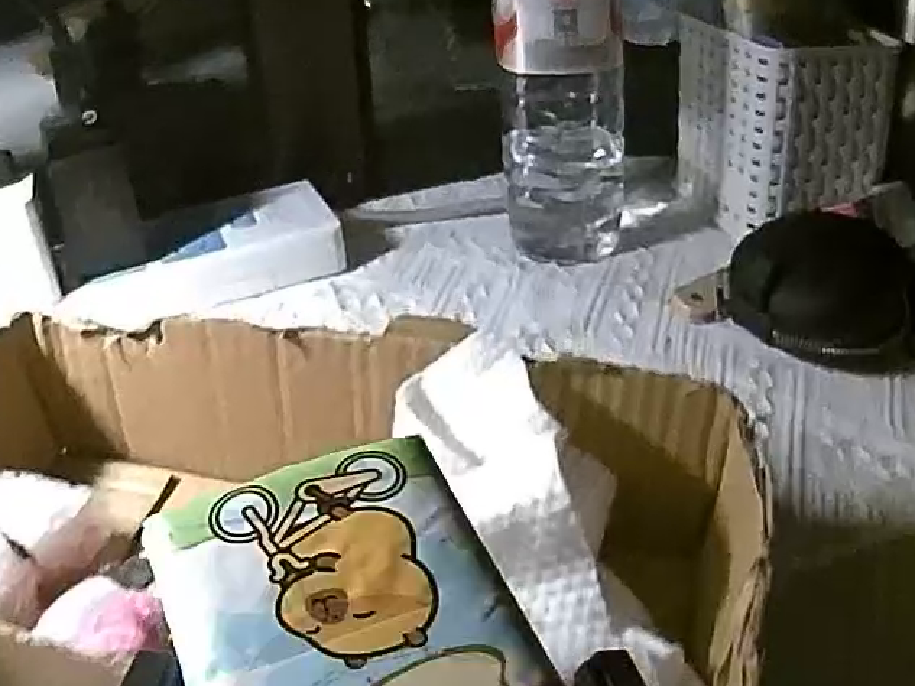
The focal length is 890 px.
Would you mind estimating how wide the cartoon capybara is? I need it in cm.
2.0 cm.
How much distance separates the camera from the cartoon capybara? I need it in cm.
11.3 cm.
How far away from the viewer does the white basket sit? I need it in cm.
39.3 cm.
